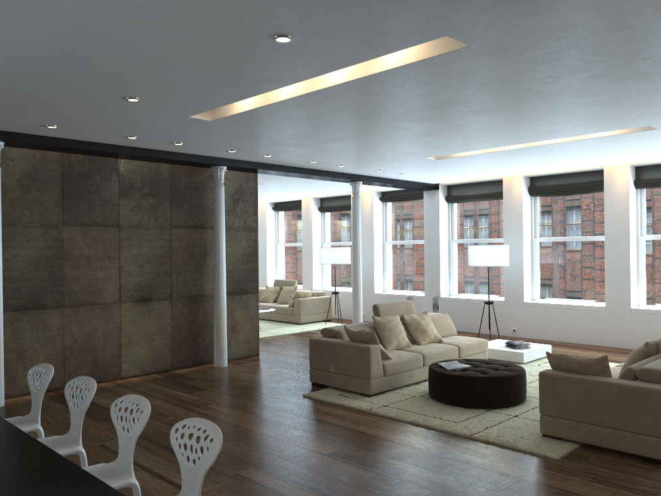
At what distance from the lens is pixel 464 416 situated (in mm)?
5752

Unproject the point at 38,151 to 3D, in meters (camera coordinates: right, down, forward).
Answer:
(-3.48, -1.15, 6.97)

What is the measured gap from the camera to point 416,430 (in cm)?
540

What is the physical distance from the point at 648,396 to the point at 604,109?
2734 mm

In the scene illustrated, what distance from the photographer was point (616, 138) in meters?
7.17

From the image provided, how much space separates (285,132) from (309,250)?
841 cm

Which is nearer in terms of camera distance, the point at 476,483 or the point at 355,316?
the point at 476,483

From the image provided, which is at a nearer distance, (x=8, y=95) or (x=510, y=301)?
(x=8, y=95)

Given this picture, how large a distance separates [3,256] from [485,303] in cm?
742

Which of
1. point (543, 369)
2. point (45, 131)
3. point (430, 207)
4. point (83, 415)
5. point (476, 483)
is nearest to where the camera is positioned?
point (83, 415)

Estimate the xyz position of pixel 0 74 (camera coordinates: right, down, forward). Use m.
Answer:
(-2.45, -1.28, 4.33)

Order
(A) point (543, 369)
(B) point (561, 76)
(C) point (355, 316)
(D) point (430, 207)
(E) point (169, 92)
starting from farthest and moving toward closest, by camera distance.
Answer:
(D) point (430, 207)
(C) point (355, 316)
(A) point (543, 369)
(E) point (169, 92)
(B) point (561, 76)

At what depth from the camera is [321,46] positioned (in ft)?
12.5

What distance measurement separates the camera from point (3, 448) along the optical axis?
2828 mm

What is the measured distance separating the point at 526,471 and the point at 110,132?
210 inches

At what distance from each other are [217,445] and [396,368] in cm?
435

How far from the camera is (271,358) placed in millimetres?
9068

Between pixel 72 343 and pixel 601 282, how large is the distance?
842 cm

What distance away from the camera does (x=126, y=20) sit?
333cm

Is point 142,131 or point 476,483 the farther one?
point 142,131

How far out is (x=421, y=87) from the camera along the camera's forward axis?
4790mm

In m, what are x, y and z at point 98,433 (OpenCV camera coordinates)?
(-2.14, 1.71, 5.40)

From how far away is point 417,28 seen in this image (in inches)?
138
